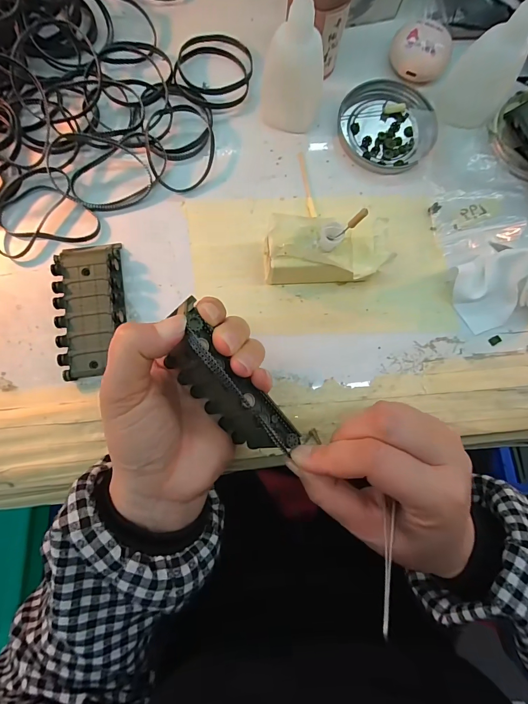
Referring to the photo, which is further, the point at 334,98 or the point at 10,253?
the point at 334,98

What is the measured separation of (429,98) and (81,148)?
0.283 m

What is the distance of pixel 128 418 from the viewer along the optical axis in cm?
16.7

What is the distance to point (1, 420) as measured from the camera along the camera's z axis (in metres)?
0.227

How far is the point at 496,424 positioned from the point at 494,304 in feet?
0.289

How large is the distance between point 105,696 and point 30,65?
46.2 cm

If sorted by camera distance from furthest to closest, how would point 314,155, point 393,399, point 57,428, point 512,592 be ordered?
point 314,155 → point 393,399 → point 57,428 → point 512,592

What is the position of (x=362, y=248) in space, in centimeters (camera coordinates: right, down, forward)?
(6.6, -7.0, 23.1)

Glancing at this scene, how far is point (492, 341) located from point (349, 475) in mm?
174

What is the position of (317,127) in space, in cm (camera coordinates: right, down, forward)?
(4.4, -18.3, 28.2)

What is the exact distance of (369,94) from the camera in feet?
0.938

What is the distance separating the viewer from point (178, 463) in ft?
0.610

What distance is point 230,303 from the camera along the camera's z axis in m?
0.256

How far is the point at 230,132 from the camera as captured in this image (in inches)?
10.99

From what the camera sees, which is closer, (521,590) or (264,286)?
(521,590)

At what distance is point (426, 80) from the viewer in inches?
11.15

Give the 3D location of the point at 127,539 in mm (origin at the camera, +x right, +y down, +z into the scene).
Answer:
(-75, 103, 190)

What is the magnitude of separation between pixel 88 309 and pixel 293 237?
0.148m

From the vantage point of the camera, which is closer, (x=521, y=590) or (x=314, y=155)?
(x=521, y=590)

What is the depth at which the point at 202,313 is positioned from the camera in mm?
174

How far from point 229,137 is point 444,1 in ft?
0.755

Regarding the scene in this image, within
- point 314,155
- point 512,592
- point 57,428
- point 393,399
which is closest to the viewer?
point 512,592

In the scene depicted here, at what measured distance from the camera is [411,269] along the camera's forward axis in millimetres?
263
